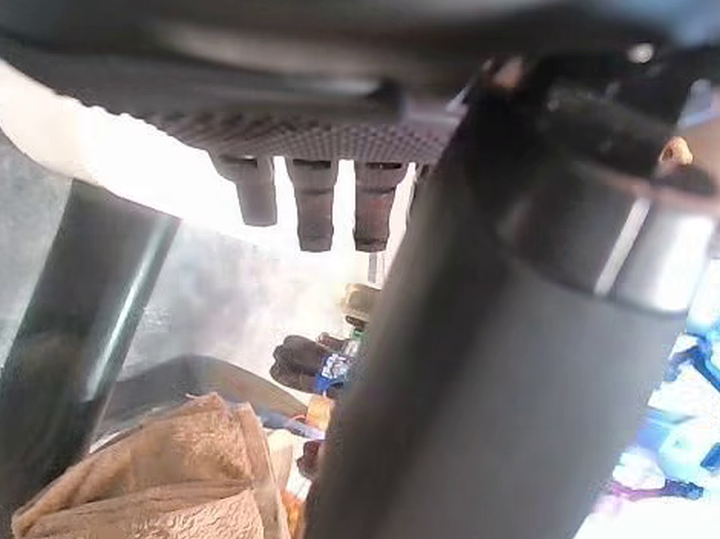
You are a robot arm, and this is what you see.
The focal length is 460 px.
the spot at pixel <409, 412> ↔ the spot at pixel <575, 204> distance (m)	0.039
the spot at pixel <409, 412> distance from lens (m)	0.073
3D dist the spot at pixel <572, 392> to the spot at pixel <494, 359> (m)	0.011
